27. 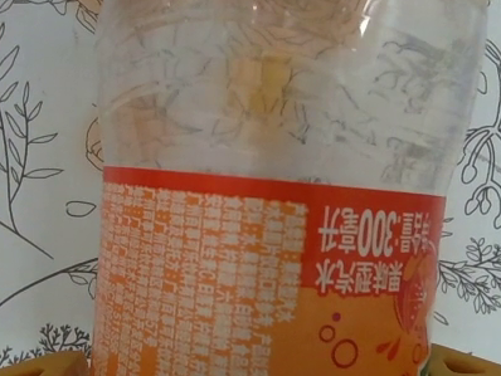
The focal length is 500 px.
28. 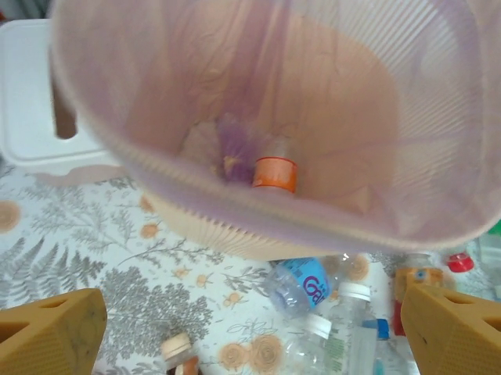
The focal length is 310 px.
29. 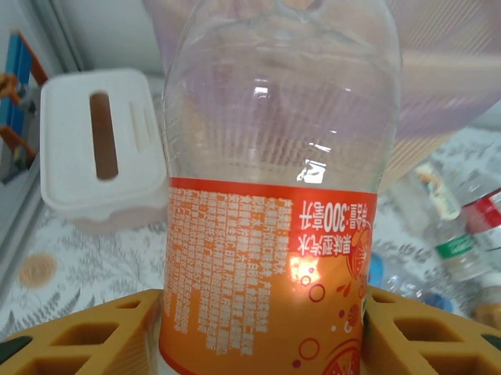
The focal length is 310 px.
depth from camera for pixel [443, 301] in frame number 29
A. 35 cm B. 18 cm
A. 35 cm
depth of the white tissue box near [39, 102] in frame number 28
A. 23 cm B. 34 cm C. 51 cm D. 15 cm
B. 34 cm
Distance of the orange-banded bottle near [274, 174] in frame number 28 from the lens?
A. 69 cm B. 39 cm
B. 39 cm
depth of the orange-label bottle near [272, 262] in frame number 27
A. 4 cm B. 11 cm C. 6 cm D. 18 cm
C. 6 cm
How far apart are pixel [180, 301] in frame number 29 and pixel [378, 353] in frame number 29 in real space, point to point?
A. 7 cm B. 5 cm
B. 5 cm
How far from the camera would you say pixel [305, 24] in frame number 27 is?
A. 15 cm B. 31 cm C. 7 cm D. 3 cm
C. 7 cm
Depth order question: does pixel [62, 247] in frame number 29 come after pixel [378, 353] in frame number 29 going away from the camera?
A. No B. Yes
B. Yes
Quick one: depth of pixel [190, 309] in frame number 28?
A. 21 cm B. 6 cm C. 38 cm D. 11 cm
C. 38 cm
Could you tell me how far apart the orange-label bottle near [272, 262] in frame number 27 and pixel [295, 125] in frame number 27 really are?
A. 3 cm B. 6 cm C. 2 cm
C. 2 cm
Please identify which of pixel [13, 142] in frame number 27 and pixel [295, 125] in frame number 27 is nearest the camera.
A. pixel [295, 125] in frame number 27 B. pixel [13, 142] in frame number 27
A. pixel [295, 125] in frame number 27
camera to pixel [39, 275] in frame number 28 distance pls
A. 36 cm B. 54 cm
A. 36 cm
